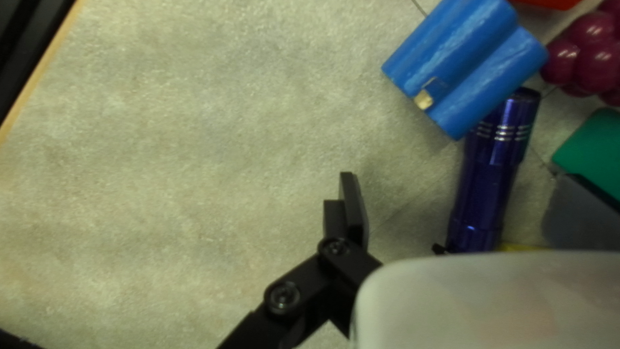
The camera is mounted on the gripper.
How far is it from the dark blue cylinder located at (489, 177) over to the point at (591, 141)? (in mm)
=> approximately 50mm
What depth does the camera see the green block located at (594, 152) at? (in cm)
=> approximately 15.2cm
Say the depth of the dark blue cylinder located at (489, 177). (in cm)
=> approximately 15.3cm
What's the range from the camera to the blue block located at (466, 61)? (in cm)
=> approximately 11.6cm
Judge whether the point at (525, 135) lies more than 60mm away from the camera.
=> yes
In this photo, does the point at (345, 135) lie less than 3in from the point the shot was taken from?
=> no
